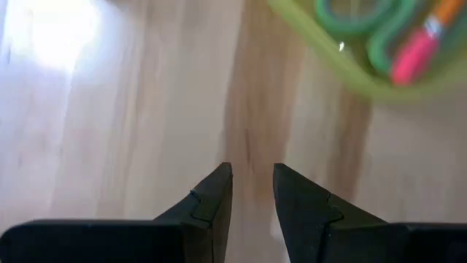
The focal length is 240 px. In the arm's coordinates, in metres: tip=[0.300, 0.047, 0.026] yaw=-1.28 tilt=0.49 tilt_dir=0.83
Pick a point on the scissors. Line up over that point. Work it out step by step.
Scissors: pixel (387, 23)
Spot straight below the gripper: (271, 167)
Gap right in the picture ≈ 0.069 m
Gap up in the picture ≈ 0.084 m
Picture right, in the arm's axes = (cos(yaw), sin(yaw)) = (cos(-1.28), sin(-1.28)) = (0.287, -0.958)
Picture up, in the arm's axes = (-sin(yaw), cos(yaw)) = (0.958, 0.287)
Move = gap right * picture right + gap up * picture up = 0.069 * (0.287, -0.958) + 0.084 * (0.958, 0.287) = (0.100, -0.042) m
New position = tip + move = (0.300, 0.047) + (0.100, -0.042) = (0.400, 0.005) m
Distance to move = sqrt(0.100^2 + (-0.042)^2) = 0.108 m
Lined up before the move (within 0.02 m)? 0.108 >= 0.02, so no
